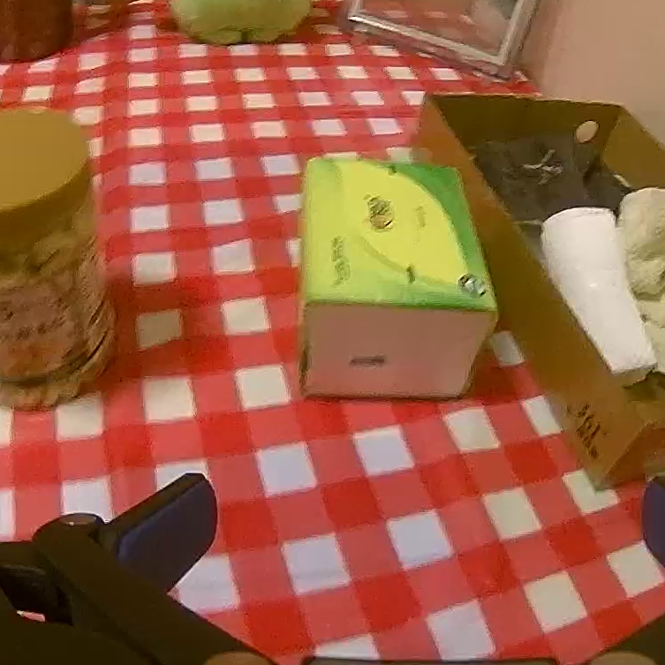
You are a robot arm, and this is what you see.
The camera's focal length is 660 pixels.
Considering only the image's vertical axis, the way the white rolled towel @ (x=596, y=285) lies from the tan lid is down.
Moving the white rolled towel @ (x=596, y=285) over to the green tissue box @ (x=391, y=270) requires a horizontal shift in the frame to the left.
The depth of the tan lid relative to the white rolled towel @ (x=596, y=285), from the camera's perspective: closer.
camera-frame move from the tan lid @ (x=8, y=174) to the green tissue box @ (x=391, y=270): 17.5 centimeters to the right, 4.2 centimeters down and 8.0 centimeters forward
